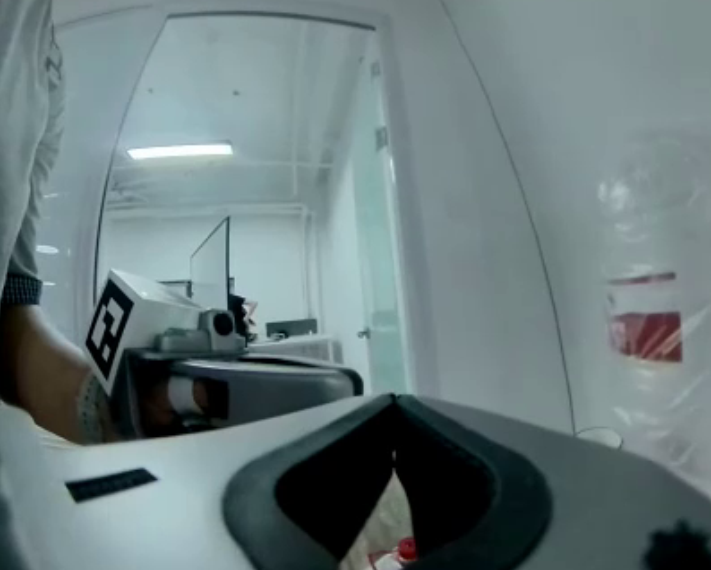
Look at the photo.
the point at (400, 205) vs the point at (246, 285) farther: the point at (246, 285)
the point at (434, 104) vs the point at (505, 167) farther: the point at (434, 104)
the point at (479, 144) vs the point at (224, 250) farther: the point at (224, 250)
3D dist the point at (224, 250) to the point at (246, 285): 3.039 metres
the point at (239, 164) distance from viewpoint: 3.543 metres
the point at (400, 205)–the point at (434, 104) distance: 0.442 metres
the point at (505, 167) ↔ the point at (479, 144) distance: 0.166 metres
